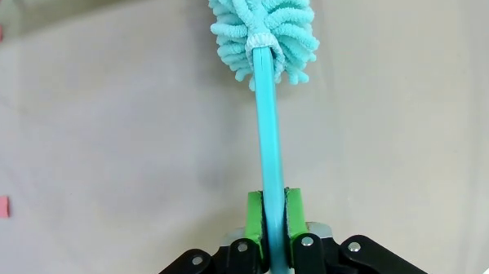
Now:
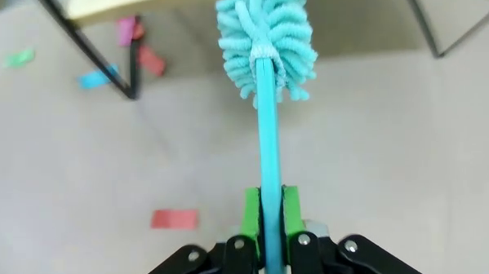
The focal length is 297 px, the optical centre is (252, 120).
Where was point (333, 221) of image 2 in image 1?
[143, 202]
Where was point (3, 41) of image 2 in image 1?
out of view
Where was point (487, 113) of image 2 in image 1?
[393, 52]
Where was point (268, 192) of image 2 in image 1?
moved
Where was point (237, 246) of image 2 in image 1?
on the gripper
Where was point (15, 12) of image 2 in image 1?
out of view
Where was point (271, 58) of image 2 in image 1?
moved
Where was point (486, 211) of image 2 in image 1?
[397, 185]
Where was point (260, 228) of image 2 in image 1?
on the gripper
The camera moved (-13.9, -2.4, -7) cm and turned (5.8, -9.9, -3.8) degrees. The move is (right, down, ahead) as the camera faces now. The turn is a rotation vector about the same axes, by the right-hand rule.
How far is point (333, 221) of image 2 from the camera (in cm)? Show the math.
In image 1: (143, 202)
Lens distortion: too large to triangulate
Depth ≈ 29.5 cm
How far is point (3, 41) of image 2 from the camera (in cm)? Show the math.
In image 1: out of view, so can't triangulate
Depth ≈ 33.9 cm
